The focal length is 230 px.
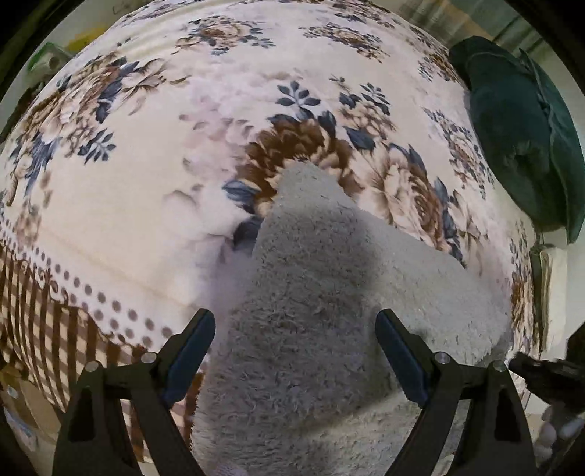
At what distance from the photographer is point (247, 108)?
0.813 ft

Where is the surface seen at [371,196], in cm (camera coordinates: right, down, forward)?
(9.5, -5.0, 25.7)

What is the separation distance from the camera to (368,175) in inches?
10.42

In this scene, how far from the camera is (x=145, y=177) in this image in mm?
196

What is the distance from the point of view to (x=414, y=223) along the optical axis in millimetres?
266

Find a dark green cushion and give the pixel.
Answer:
(527,145)

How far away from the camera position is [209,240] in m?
0.199

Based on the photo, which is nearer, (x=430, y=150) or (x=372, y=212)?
(x=372, y=212)

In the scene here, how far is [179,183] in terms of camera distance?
0.205 metres

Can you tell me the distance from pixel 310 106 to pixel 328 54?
0.203 metres

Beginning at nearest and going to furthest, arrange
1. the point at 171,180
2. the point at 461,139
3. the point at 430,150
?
the point at 171,180, the point at 430,150, the point at 461,139

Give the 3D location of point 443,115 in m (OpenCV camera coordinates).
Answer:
(0.357, -0.296, 0.386)

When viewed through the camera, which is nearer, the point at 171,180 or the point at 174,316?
the point at 174,316

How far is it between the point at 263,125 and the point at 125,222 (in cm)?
18.9

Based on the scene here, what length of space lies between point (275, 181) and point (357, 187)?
9.8 cm

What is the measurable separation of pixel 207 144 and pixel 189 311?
0.174m

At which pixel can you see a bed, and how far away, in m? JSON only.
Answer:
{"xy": [152, 226], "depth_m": 0.187}

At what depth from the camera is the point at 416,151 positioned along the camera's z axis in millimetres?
312

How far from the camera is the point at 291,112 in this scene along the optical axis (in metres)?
0.262
